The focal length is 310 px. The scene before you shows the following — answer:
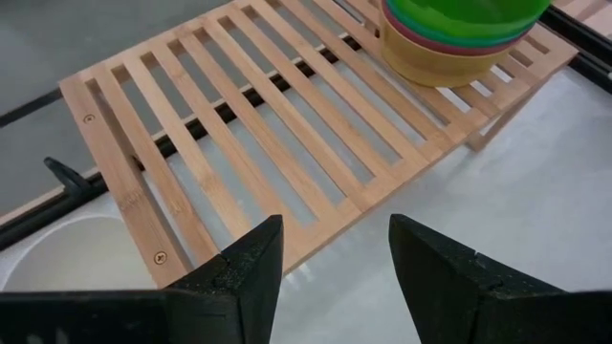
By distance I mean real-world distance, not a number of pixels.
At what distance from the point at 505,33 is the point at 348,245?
0.904 feet

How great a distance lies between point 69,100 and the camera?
10.46 inches

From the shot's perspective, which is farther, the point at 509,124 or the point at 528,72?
the point at 509,124

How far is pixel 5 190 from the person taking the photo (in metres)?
1.27

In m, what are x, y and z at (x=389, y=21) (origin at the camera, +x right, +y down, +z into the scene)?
(0.064, -0.120, 0.243)

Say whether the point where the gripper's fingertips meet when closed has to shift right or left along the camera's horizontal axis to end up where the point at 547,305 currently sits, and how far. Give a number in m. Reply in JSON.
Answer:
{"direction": "right", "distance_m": 0.025}

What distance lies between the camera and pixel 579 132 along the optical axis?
46.8cm

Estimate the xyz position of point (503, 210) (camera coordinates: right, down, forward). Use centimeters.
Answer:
(26.1, 4.9, 41.2)

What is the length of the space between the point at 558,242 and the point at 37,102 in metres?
2.00

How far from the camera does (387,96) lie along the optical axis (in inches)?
10.38

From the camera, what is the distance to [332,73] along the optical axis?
0.27m

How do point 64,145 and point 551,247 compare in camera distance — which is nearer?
point 551,247

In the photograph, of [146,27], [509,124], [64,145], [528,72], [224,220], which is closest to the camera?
[224,220]

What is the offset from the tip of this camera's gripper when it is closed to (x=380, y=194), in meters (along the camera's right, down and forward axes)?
(0.042, -0.004, 0.118)

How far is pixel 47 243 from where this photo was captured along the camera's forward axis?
31.7cm

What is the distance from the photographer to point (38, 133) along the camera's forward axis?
54.97 inches

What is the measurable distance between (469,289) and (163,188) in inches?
8.63

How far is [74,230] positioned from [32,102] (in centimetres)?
162.9

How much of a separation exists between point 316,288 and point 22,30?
7.360 feet

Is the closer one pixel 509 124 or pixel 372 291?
pixel 372 291

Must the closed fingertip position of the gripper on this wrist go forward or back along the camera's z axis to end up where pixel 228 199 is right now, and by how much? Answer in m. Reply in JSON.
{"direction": "forward", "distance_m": 0.115}

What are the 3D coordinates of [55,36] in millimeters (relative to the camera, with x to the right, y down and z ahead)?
(-1370, -744, 1660)

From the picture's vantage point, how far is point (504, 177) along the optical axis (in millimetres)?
434

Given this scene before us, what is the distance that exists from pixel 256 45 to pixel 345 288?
0.938ft

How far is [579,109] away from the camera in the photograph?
488 millimetres

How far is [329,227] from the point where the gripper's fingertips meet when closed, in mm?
110

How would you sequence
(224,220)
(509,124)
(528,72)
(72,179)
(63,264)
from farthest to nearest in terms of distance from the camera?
(509,124) → (72,179) → (63,264) → (528,72) → (224,220)
